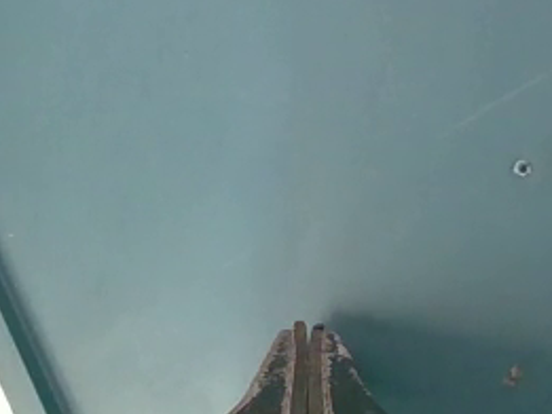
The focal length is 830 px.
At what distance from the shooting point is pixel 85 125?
0.183m

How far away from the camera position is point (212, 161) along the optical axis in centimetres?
16.9

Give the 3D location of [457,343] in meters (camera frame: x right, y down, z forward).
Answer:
(0.032, 0.024, 0.144)

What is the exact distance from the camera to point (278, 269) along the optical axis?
0.160 meters

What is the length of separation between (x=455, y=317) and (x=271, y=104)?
5.5cm

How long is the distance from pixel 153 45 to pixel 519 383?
0.101 metres

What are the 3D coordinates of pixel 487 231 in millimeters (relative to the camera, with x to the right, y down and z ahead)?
(37, 4, 144)

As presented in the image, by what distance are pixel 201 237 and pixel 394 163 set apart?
0.042 meters

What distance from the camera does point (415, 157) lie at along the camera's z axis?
0.497ft

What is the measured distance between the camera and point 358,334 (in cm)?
15.1

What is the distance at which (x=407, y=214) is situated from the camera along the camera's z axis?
151mm

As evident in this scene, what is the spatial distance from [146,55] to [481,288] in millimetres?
86

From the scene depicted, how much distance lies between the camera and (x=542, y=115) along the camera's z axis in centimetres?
14.3

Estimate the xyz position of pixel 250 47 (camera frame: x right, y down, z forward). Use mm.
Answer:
(-5, -32, 168)

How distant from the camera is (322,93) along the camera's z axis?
161 millimetres

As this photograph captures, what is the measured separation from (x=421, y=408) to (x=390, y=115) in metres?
0.054

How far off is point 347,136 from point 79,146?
61 millimetres

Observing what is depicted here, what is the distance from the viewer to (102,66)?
18.3 centimetres
